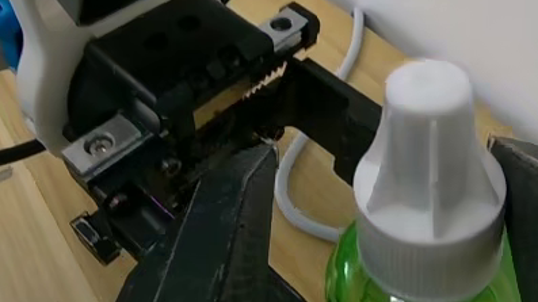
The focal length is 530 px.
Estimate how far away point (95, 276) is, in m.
0.26
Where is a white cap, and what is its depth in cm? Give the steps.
Pixel: (430, 188)
Opposite edges: (354, 183), (504, 183)
Span in the image = 504 - 354 = 150 px
Real span ≈ 2.6 cm
Distance = focal length · real span / span in the image = 530 · 2.6 / 150 = 9.2 cm
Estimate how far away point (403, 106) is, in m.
0.08
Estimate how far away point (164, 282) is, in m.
0.06
